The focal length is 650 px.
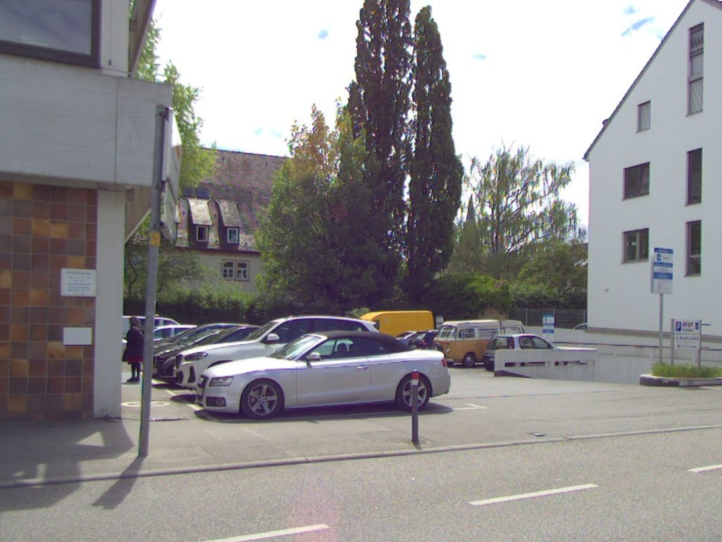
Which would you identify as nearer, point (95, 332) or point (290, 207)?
point (95, 332)

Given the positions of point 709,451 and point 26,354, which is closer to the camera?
point 709,451

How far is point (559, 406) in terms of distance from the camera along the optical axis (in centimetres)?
1180

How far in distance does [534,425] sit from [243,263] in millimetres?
55376

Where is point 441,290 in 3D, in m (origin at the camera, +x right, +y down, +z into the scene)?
(5.88, 1.41, 48.44)

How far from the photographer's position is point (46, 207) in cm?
964

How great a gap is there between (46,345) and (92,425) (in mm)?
1492

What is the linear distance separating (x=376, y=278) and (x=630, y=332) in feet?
64.0

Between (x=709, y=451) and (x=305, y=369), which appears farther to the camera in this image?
(x=305, y=369)

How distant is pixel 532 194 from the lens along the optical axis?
68408 millimetres

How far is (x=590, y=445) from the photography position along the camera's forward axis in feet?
27.0

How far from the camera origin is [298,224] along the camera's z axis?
43.2m

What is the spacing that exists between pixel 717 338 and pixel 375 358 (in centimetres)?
2397

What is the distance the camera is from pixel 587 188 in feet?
122

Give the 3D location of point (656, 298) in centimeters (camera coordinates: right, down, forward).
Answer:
(1446, 134, 3255)

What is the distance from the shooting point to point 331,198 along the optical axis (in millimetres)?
43766

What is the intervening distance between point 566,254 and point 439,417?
50.0 meters

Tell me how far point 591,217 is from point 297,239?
18266 mm

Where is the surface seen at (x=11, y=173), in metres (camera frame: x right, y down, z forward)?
(-5.10, -1.37, 9.45)

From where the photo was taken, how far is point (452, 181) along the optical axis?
5070 centimetres

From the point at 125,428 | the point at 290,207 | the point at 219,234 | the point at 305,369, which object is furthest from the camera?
the point at 219,234

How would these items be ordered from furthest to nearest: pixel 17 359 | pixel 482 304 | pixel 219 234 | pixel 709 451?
pixel 219 234
pixel 482 304
pixel 17 359
pixel 709 451

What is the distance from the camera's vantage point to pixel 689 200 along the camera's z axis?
3134 cm
